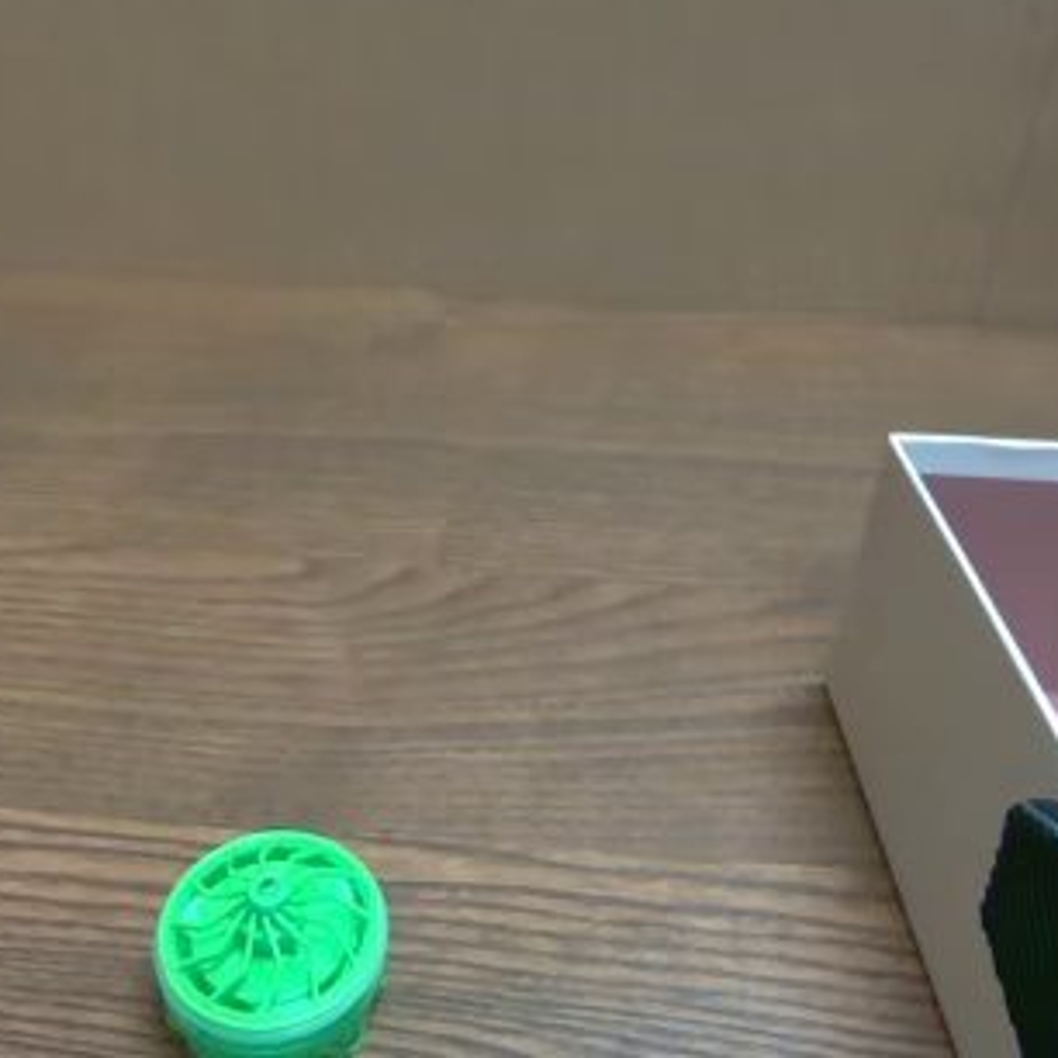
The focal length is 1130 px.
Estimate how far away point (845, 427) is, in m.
0.495
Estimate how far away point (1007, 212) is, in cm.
56.7
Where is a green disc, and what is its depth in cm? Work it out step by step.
Location: (274, 935)
Edges: (157, 943), (385, 943)
Span in pixels = 385 − 157 = 228 px
Real span ≈ 4.9 cm
Distance from the camera = focal length × real span / span in pixels = 1130 × 4.9 / 228 = 24.3 cm
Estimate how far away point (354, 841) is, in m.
0.296
